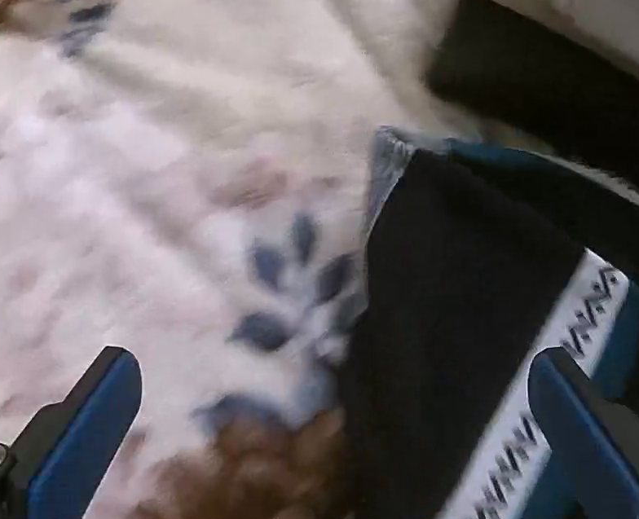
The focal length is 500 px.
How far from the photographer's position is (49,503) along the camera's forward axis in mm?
69

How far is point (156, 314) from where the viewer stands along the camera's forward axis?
0.765ft

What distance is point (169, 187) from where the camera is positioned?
24.7 cm

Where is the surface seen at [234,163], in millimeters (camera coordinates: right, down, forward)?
(-45, -50, 256)

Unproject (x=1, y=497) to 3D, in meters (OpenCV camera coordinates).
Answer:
(-0.051, 0.040, 0.062)

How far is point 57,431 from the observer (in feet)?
0.262

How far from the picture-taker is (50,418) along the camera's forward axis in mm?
83

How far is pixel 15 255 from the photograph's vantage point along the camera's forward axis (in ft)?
0.736

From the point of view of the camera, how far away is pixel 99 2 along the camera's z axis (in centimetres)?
27.0

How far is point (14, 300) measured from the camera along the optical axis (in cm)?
21.9

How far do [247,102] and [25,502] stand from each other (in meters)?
0.238

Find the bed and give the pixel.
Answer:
(68, 112)
